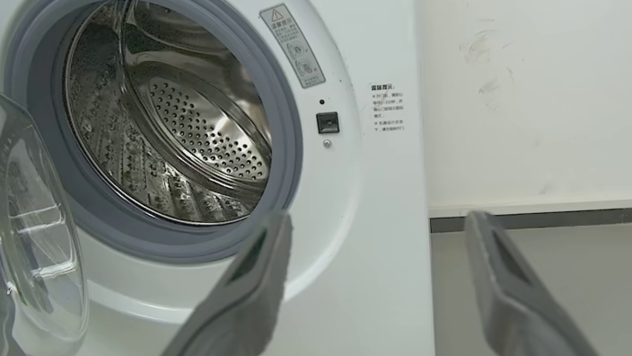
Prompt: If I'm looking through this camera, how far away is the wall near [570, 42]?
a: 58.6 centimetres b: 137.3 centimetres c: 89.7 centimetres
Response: c

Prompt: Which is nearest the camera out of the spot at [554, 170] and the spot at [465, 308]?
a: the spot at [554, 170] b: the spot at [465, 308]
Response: b

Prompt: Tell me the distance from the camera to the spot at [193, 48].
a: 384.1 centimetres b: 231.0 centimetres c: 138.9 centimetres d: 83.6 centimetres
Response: d

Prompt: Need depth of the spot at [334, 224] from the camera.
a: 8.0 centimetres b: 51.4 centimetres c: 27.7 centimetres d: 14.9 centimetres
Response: b

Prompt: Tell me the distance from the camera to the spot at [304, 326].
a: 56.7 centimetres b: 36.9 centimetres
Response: a

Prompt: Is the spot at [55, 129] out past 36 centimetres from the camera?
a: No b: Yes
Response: b

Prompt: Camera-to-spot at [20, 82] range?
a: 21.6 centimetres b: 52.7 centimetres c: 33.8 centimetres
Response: b

